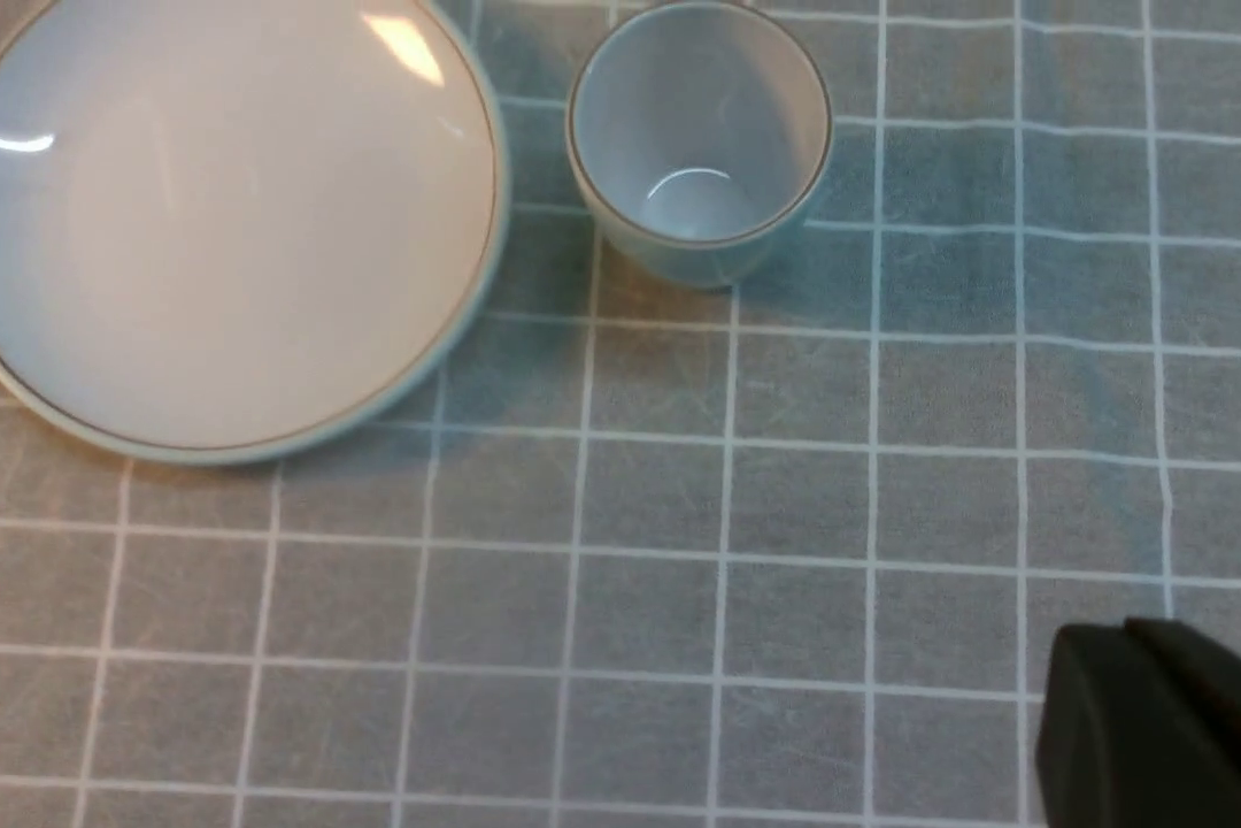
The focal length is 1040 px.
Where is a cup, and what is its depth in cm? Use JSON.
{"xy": [696, 137], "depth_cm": 35.3}
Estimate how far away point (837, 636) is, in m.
0.338
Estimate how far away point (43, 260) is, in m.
0.344
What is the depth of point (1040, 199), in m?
0.368
